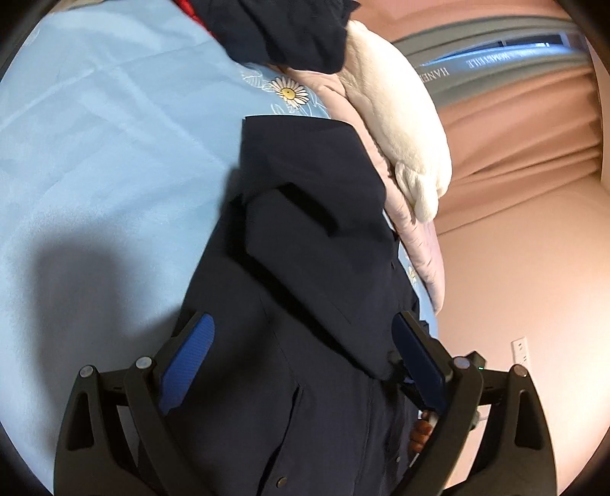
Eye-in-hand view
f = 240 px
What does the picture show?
A gripper is held over a dark garment lying on a light blue bed sheet, with a cream plush item and a pink wall nearby.
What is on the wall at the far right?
It is a white electrical outlet.
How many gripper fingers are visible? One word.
Two
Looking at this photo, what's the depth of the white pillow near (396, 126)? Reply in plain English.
Estimated at 16.8 inches.
